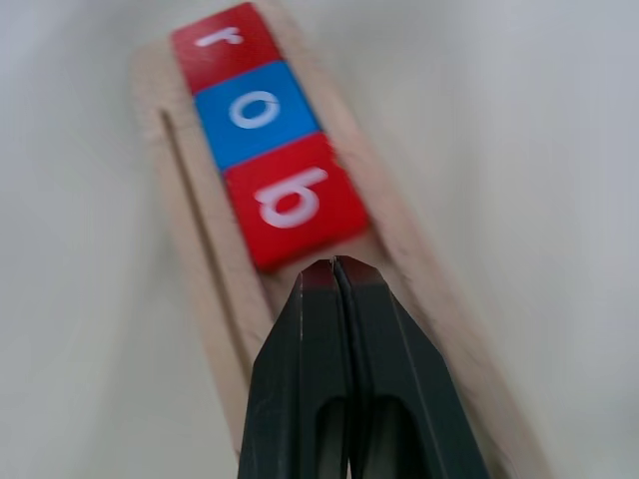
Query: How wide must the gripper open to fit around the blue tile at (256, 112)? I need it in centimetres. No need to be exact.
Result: 3
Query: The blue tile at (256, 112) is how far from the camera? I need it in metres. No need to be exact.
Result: 0.12
